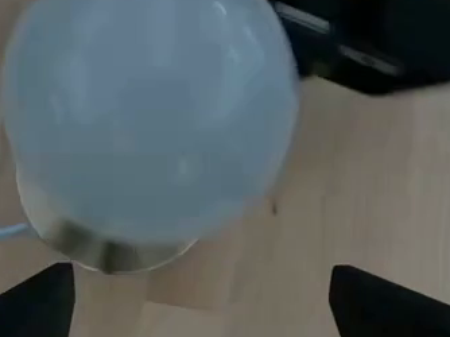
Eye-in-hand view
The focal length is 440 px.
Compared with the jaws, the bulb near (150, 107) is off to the left.
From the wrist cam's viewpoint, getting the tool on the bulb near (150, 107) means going up.
